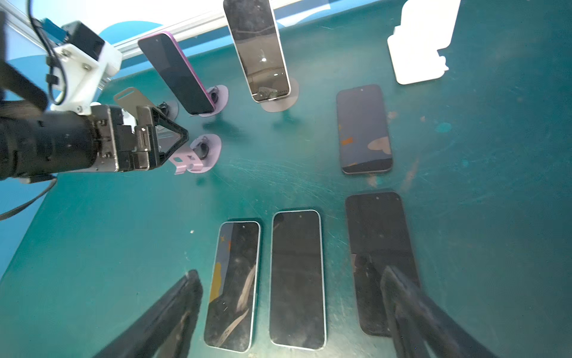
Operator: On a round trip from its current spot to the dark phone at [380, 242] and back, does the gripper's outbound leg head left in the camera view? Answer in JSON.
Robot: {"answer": "no"}
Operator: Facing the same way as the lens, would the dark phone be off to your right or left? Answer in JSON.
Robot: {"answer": "right"}
